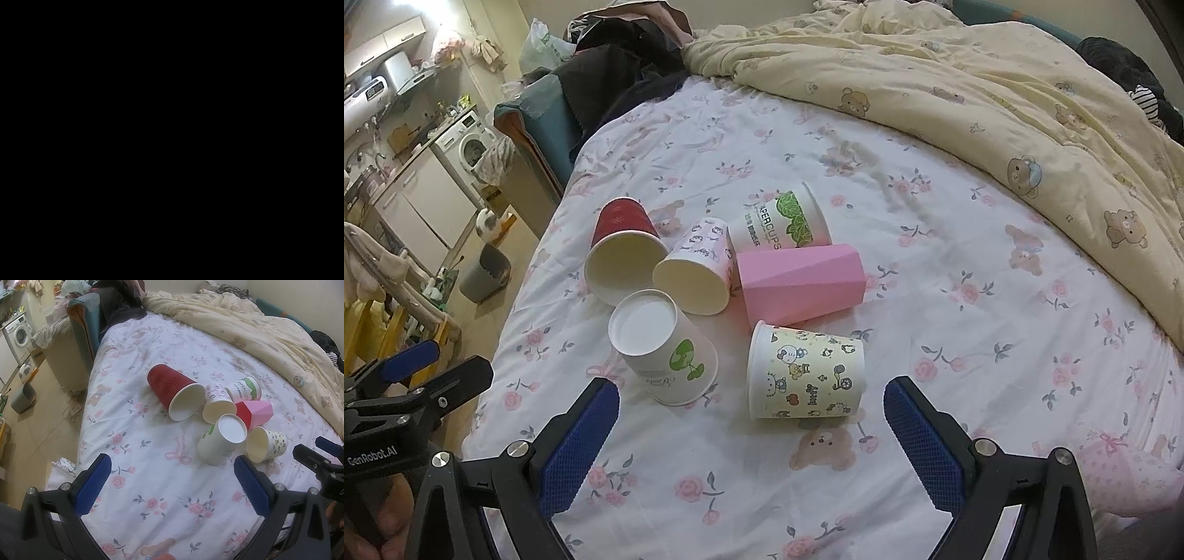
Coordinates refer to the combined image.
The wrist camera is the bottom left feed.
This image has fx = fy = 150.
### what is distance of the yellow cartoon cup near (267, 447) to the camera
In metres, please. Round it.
0.21 metres

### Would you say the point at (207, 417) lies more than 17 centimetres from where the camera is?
yes

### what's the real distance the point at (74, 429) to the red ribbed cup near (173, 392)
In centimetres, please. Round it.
83 centimetres

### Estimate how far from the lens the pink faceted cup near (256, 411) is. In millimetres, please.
257 millimetres

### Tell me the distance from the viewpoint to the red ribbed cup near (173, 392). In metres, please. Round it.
0.25 metres

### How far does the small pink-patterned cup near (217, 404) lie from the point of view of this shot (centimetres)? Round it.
26 centimetres

